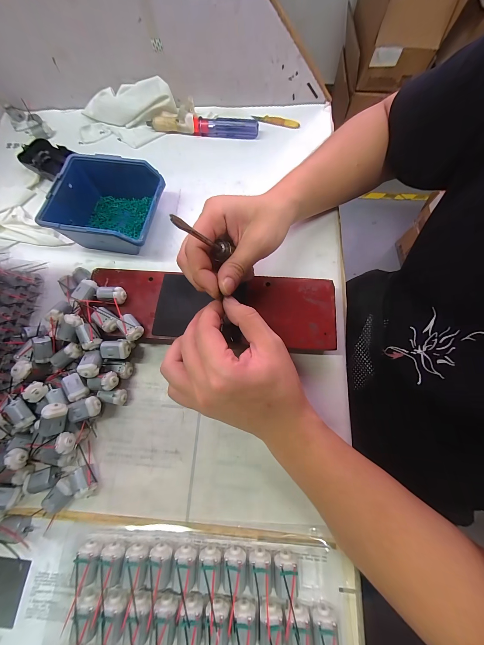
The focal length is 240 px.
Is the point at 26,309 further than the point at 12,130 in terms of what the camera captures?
No

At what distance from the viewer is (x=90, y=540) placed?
0.22 metres

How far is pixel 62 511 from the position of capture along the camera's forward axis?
0.765ft

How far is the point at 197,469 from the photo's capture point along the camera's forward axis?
242 millimetres

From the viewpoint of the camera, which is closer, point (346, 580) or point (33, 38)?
point (346, 580)

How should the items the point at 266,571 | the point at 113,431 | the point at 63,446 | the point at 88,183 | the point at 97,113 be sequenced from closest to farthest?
the point at 266,571 → the point at 63,446 → the point at 113,431 → the point at 88,183 → the point at 97,113

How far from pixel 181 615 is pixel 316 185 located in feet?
1.36

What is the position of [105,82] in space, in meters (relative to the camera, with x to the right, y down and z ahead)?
(-0.224, -0.395, 0.389)

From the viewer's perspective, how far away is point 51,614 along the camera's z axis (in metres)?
0.21

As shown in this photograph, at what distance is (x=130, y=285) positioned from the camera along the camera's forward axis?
28.5 cm

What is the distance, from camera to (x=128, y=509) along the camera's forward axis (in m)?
0.23

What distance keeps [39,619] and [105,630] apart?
70mm

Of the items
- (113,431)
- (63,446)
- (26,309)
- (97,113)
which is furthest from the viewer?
(97,113)

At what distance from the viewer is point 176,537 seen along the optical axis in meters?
0.22

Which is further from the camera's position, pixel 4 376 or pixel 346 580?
pixel 4 376

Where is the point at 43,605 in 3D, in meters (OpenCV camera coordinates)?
(-0.178, 0.254, 0.213)

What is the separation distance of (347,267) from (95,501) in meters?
1.43

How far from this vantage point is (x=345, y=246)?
1.30 meters

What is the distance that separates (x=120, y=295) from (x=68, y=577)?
10.62 inches

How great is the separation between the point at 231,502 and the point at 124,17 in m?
0.61

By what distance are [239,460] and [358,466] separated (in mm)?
111

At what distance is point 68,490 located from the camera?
0.23 m

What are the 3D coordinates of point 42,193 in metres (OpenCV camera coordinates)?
(-0.311, -0.202, 0.369)
